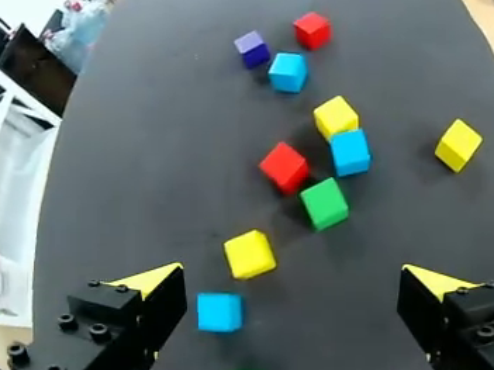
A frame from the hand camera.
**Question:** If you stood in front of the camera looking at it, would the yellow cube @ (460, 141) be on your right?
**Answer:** no

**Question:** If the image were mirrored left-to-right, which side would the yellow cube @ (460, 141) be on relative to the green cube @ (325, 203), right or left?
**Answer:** left

